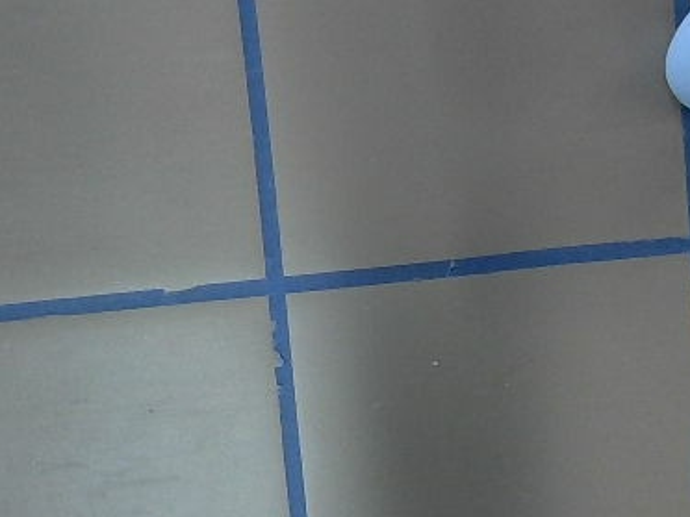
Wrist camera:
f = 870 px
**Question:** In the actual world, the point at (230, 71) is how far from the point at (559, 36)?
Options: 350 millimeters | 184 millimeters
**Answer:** 184 millimeters

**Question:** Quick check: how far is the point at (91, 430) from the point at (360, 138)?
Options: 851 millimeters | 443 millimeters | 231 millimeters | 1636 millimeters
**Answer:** 231 millimeters

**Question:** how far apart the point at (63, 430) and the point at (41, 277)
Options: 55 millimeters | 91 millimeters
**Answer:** 91 millimeters

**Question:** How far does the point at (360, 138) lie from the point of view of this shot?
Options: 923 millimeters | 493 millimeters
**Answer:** 493 millimeters

